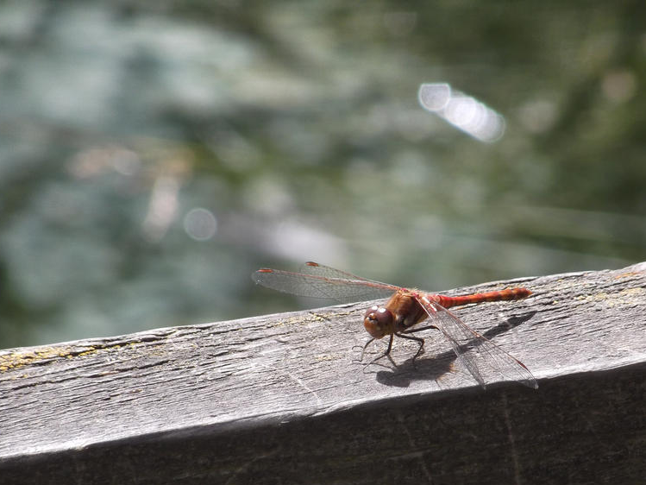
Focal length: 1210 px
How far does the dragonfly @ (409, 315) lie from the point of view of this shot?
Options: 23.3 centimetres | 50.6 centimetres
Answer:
23.3 centimetres
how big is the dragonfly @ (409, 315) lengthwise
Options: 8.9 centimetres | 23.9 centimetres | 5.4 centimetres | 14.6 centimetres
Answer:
5.4 centimetres
